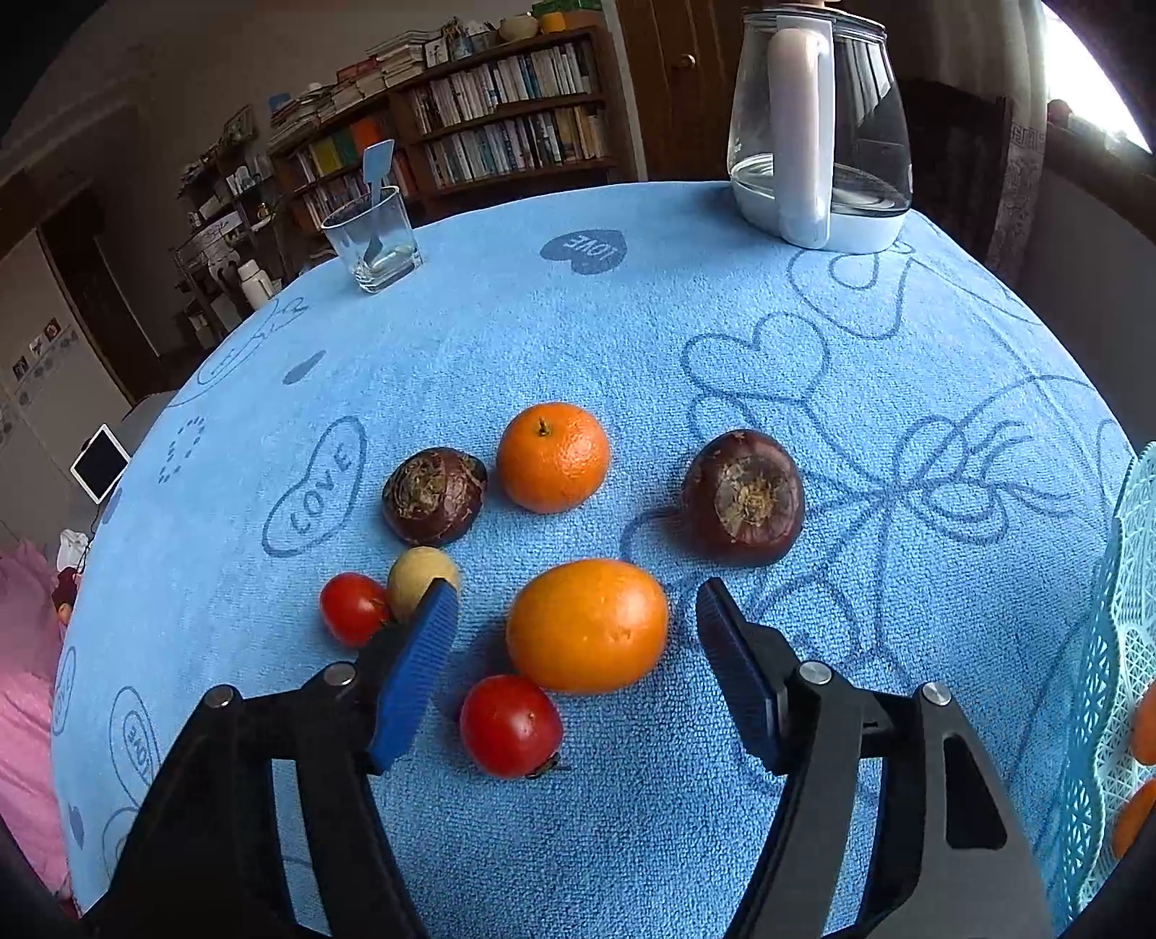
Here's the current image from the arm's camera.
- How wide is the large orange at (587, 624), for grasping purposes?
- 0.042m
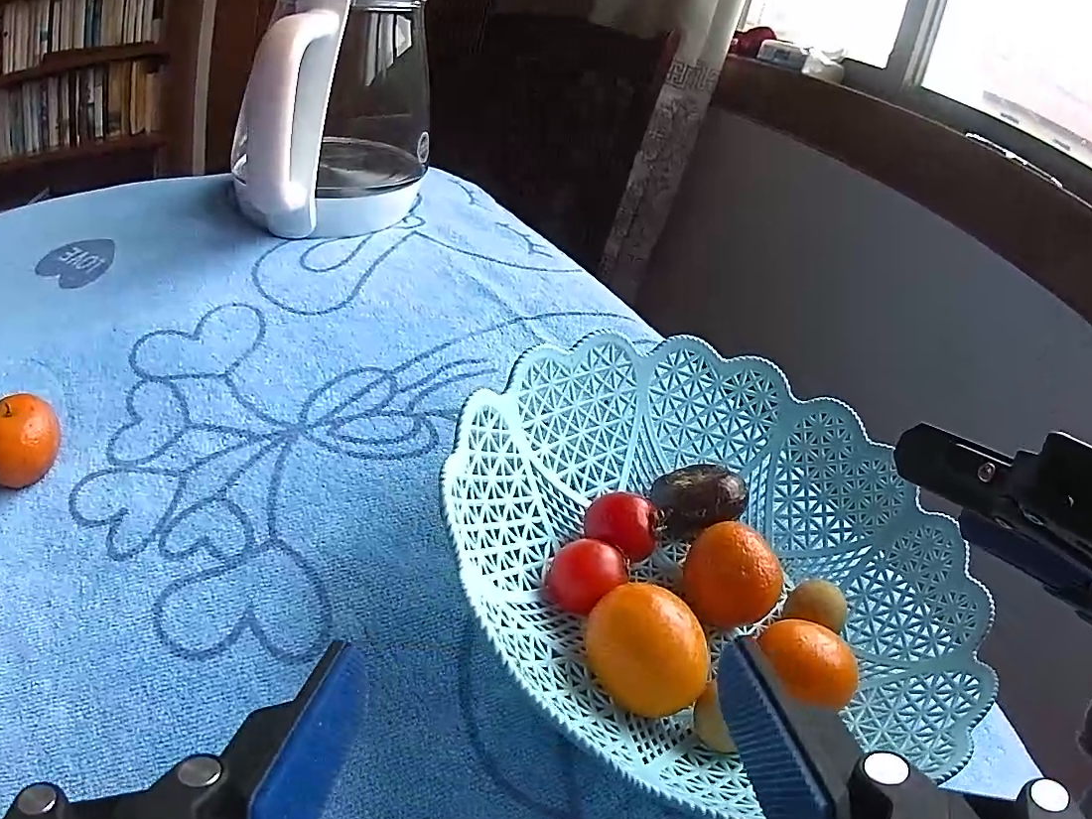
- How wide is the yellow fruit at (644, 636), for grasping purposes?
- 0.035m
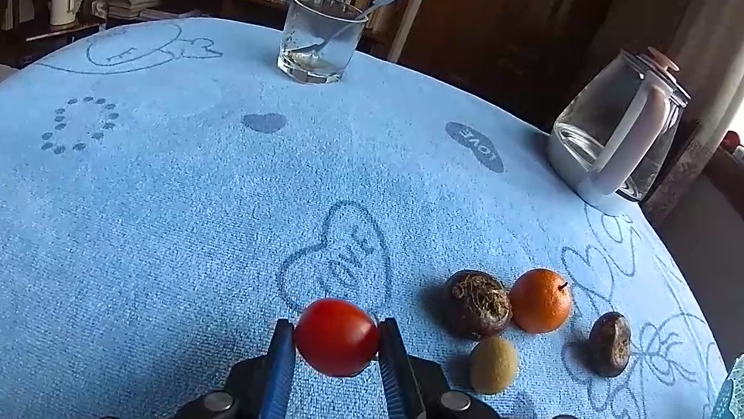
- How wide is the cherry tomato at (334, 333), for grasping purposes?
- 0.027m
